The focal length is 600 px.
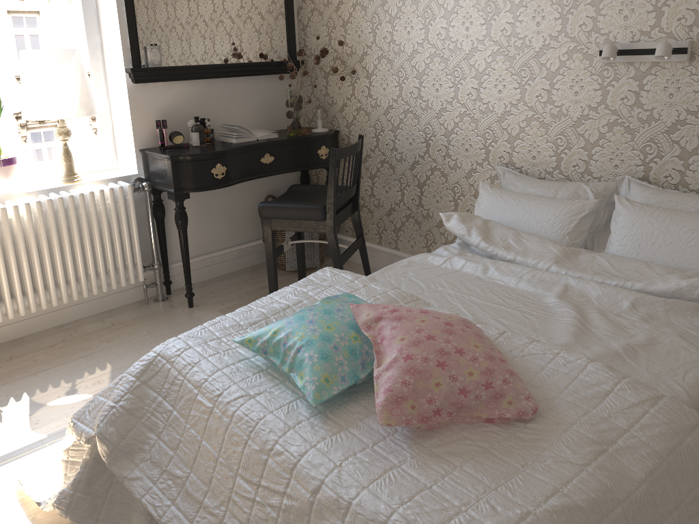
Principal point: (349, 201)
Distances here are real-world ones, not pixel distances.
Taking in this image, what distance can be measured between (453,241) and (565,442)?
199 cm

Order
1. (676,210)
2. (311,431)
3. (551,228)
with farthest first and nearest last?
1. (551,228)
2. (676,210)
3. (311,431)

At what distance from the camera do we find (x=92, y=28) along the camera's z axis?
3.17 m

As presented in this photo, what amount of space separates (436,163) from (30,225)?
196cm

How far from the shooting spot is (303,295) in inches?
75.0

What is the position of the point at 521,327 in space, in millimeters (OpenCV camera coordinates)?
(499, 364, 1743)

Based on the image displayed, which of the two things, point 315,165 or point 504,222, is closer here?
point 504,222

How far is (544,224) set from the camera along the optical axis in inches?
92.0

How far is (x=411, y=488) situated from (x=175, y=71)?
2654 mm

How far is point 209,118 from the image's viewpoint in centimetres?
344

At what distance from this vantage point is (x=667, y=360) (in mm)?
1533

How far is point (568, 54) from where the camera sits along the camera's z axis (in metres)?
2.49

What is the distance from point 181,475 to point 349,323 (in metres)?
0.54

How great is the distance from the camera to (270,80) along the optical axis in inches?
145

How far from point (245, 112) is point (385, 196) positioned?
3.20 ft

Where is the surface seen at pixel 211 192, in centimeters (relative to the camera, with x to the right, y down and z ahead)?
(-81, -5, 352)

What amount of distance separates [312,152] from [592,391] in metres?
2.36

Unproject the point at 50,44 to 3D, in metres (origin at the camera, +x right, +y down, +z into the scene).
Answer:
(-1.52, -0.80, 3.05)

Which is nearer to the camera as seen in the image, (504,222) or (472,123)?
(504,222)

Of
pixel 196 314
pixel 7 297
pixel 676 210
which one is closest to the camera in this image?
pixel 676 210

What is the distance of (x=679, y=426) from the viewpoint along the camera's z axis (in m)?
1.22

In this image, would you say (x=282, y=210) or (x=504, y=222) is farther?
(x=282, y=210)

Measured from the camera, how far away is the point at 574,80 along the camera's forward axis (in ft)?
8.18
